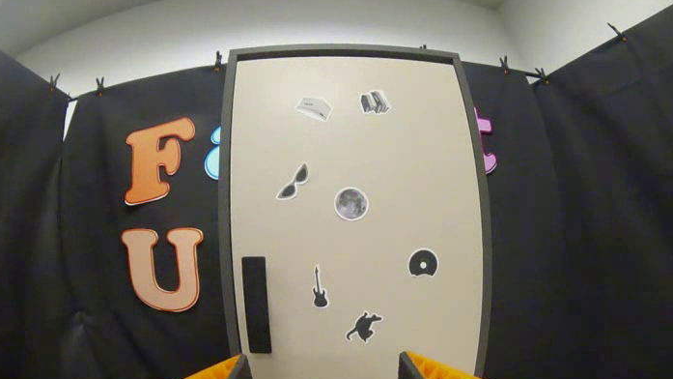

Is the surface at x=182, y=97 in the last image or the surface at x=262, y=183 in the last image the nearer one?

the surface at x=262, y=183 in the last image

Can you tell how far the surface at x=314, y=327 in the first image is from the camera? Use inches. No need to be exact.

14 inches

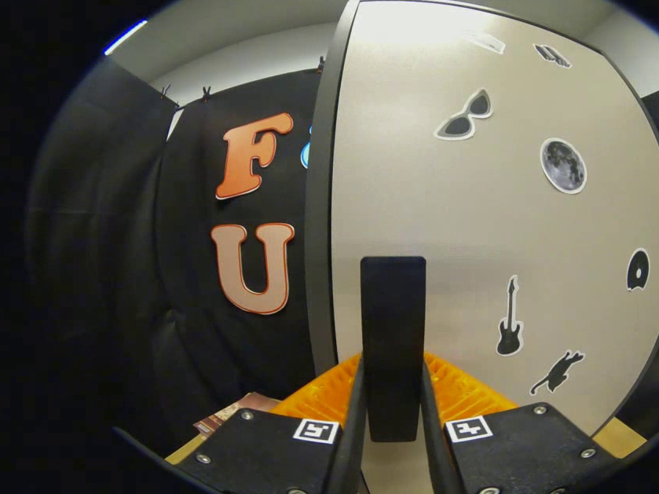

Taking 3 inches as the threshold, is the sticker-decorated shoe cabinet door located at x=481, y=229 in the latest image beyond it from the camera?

yes

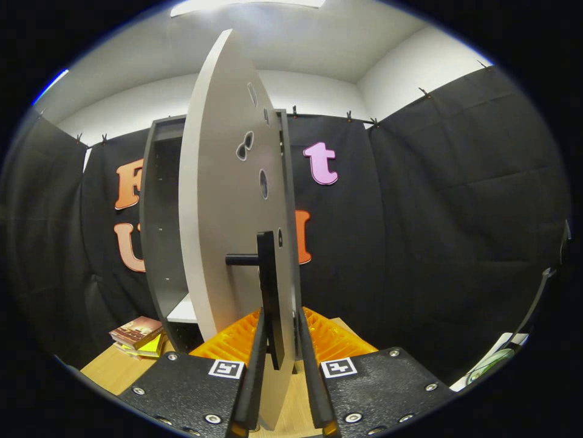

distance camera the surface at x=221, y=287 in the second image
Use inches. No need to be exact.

30 inches

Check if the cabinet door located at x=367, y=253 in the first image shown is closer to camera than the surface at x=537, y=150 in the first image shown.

yes

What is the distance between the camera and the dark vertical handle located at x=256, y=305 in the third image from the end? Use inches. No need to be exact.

14 inches

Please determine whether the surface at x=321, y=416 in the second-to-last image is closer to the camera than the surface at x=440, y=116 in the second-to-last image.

yes

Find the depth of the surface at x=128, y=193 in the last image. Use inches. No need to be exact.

30 inches

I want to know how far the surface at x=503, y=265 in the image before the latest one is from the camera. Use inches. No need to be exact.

5 inches

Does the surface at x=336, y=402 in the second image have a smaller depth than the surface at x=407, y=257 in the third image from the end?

yes

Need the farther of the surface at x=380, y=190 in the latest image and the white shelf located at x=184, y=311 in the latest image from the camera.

the surface at x=380, y=190 in the latest image

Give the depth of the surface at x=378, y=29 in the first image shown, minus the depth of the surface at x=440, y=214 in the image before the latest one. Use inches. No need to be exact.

51 inches

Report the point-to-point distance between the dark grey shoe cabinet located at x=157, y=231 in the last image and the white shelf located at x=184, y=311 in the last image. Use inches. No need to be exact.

10 inches

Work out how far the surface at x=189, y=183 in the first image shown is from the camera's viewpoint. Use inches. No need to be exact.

35 inches

